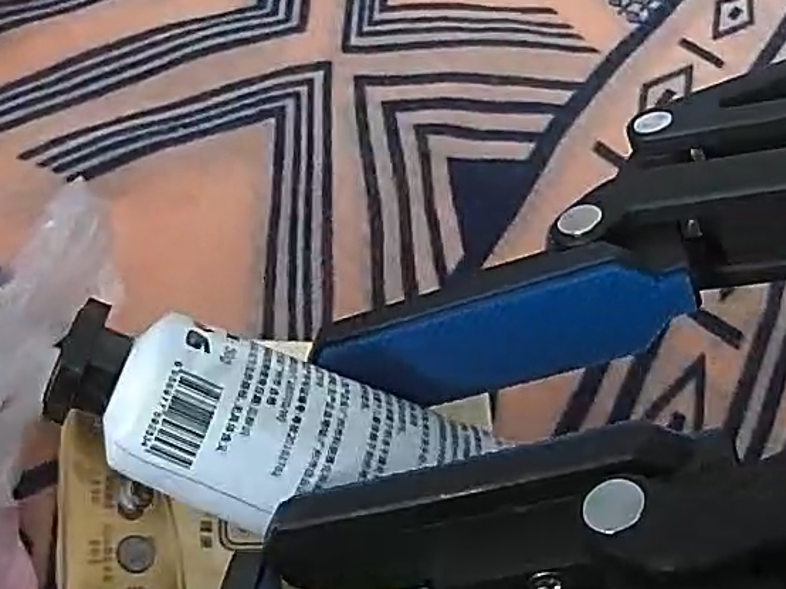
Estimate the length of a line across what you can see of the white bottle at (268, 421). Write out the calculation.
Real size ≈ 2.5 cm
Opposite edges: (229, 521), (293, 358)
Apparent size = √((293 − 229)² + (521 − 358)²) = 175 px
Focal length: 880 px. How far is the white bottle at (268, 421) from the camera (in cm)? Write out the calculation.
Distance = focal length × real size ÷ apparent size = 880 × 2.5 ÷ 175 = 12.6 cm
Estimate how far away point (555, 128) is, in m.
0.219
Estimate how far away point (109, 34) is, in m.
0.186
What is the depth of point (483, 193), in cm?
20.3
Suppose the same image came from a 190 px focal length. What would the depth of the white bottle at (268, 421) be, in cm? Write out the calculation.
Distance = focal length × real size ÷ apparent size = 190 × 2.5 ÷ 175 = 2.7 cm
